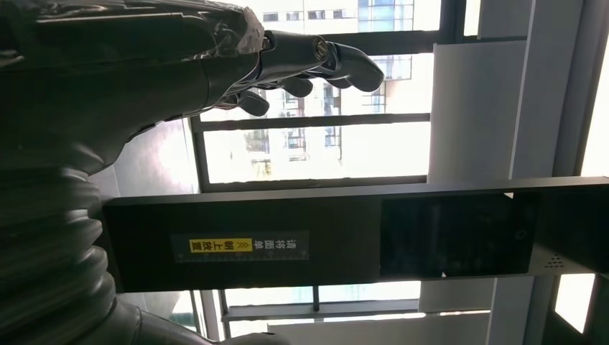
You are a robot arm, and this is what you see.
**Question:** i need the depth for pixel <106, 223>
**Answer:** 44.3 cm.

